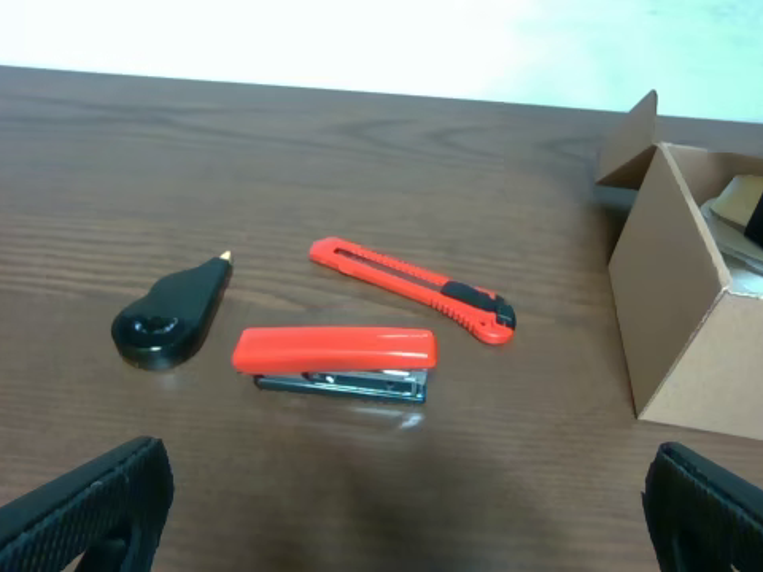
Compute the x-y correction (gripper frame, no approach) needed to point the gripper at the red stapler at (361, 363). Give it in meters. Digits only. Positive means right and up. [-0.022, -0.074]
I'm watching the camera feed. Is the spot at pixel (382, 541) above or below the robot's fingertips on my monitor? below
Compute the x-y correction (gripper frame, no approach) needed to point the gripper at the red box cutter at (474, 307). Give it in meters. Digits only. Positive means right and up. [0.042, -0.080]
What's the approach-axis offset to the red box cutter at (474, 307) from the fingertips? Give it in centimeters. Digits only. 21.1
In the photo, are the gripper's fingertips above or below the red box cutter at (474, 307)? below
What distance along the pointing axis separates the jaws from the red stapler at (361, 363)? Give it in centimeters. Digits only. 14.2
